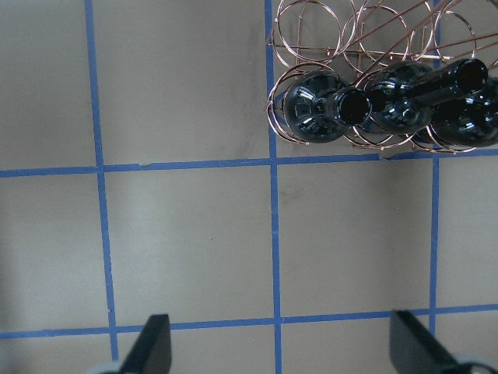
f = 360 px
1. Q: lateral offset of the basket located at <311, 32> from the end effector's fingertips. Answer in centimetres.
7.1 right
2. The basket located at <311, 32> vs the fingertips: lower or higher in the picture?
higher
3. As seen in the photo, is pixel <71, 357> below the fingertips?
yes
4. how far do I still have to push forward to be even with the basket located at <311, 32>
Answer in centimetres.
35.8
